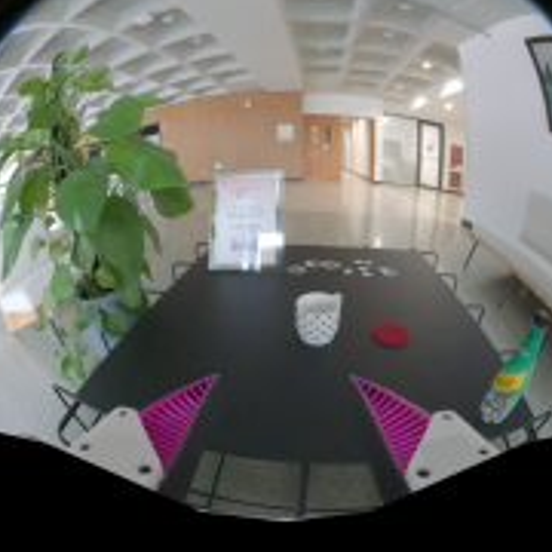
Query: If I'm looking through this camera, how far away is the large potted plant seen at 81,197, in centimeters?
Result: 44.3
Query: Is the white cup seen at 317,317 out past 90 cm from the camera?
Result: No.
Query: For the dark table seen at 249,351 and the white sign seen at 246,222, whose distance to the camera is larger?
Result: white sign
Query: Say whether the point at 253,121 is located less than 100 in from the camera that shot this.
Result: No.
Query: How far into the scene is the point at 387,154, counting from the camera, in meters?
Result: 6.080
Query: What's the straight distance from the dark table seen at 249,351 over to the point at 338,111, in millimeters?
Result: 7424
